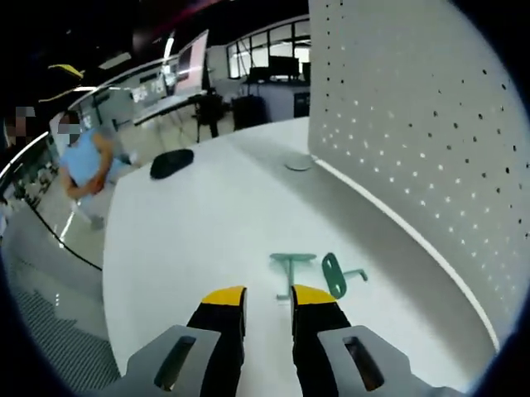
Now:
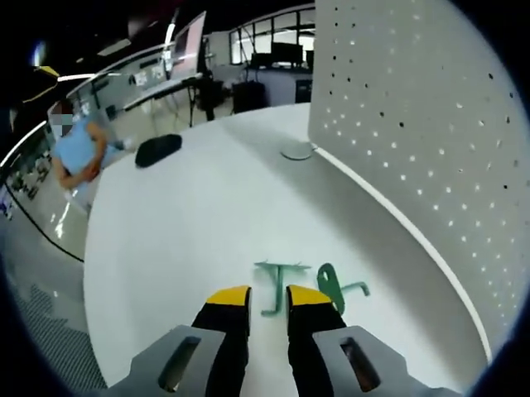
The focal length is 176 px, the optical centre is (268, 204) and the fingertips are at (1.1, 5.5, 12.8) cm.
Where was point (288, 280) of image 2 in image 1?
[298, 270]
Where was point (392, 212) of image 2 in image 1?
[390, 216]
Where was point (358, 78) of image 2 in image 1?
[352, 88]
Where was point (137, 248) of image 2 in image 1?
[158, 251]
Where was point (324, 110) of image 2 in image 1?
[321, 124]
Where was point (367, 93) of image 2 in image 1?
[360, 103]
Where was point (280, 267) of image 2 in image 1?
[291, 259]
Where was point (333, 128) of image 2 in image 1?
[330, 142]
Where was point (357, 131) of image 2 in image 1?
[351, 144]
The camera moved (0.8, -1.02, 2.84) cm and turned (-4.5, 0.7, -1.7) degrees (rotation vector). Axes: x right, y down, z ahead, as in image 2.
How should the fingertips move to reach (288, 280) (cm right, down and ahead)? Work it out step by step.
Same point in image 1: (298, 270)
Lens distortion: small
Without the rotation = (298, 270) rotated by (4.5, -0.7, 1.7) degrees = (293, 255)
Shift in y = 255 − 280 = -25 px
Pixels from centre = 255 − 204 = 51 px
Depth = (focal length × move down − pixels from centre × move ahead) / shift = (176 × (-1.02) − 51 × 2.84) / (-25) = (-179.52 − 144.84) / (-25) = -324.36 / (-25) = 13.0 cm
Right of the camera ≈ 1.6 cm
Down from the camera ≈ 6.0 cm
Offset = (right, down, depth) − fingertips = (1.6, 6.0, 13.0) − (1.1, 5.5, 12.8) = (0.5, 0.5, 0.2) cm
Would closing now pinch that exact spot? yes
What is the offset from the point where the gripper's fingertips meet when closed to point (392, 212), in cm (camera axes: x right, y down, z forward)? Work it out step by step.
Same point in image 1: (390, 216)
Lens distortion: too large to triangulate
Depth by eye ≈ 17.7 cm
Right of the camera ≈ 15.2 cm
Down from the camera ≈ 1.0 cm
Offset = (right, down, depth) − fingertips = (15.2, 1.0, 17.7) − (1.1, 5.5, 12.8) = (14.1, -4.5, 4.9) cm
Would closing now pinch that exact spot? no
